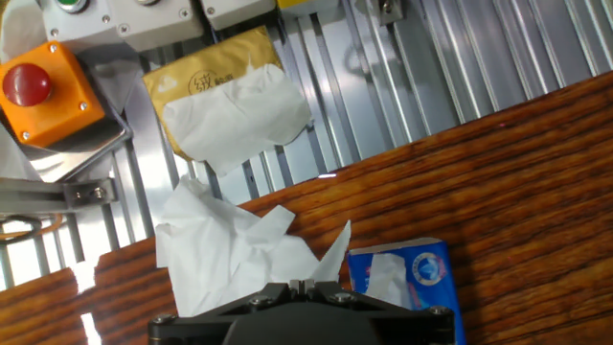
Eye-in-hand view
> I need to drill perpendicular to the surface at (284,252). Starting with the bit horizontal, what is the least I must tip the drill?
Roughly 74 degrees
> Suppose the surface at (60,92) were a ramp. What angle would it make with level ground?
Roughly 4 degrees
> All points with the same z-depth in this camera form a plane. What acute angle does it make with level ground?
Roughly 6 degrees
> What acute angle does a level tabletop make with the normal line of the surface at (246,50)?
Roughly 86 degrees
